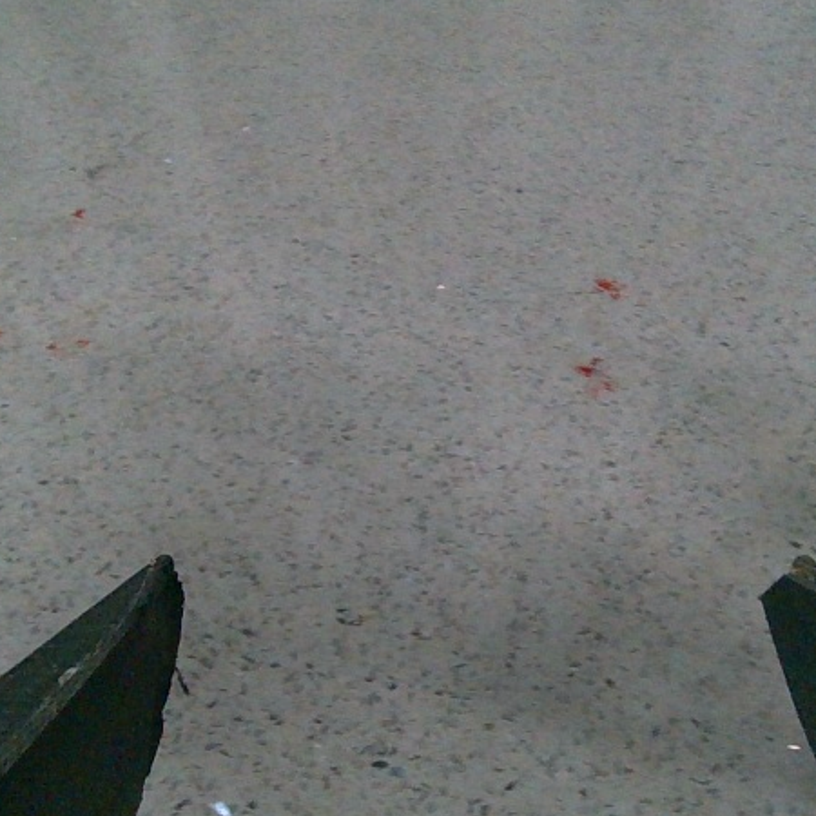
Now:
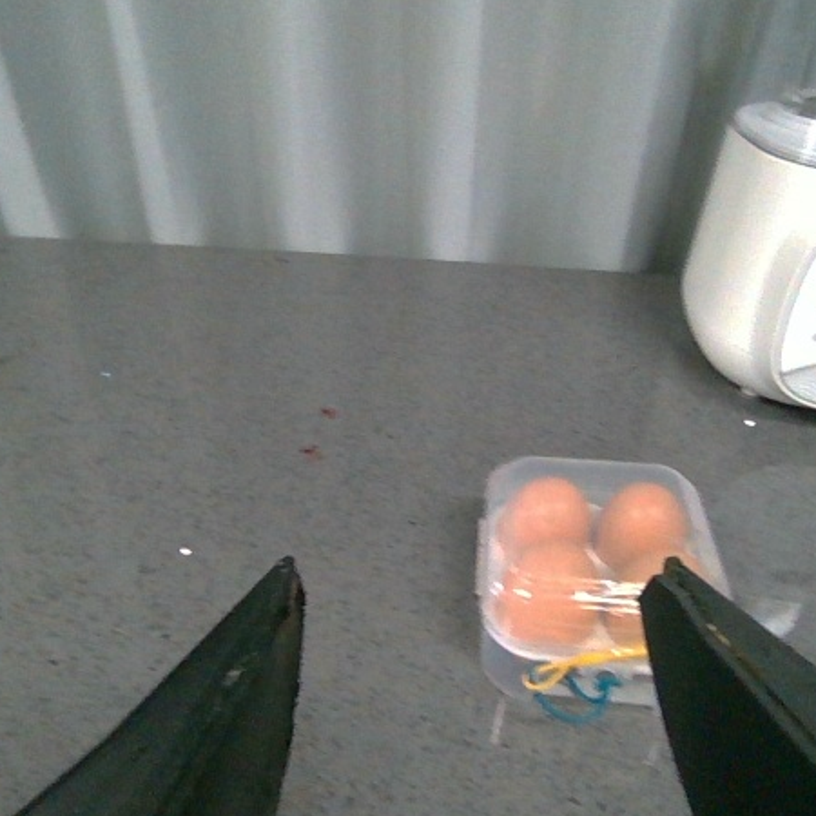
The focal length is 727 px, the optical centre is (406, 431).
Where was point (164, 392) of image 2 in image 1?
[340, 237]
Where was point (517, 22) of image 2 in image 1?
out of view
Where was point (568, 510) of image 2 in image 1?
out of view
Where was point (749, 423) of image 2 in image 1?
out of view
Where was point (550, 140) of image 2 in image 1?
out of view
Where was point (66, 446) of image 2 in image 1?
[202, 339]
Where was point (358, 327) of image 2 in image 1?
[630, 115]
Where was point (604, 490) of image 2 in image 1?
out of view
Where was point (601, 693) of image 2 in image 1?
out of view
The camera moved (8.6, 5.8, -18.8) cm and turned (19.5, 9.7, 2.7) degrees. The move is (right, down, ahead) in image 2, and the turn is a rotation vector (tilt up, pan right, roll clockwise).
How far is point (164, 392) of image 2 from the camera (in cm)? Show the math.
In image 1: (340, 237)
Lens distortion: small
Without the rotation = (340, 237) rotated by (-19.5, -9.7, -2.7) degrees = (212, 494)
Disparity in y = 494 - 392 = 102 px
Pixels from centre = 494 - 431 = 63 px
Depth = (focal length * move down - pixels from centre * move ahead) / disparity = (727 * 5.8 - 63 * (-18.8)) / 102 = (4216.6 - (-1184.4)) / 102 = 5401 / 102 = 53.0 cm
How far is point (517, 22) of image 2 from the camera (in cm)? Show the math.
In image 1: out of view, so can't triangulate
Depth by eye ≈ 60.5 cm
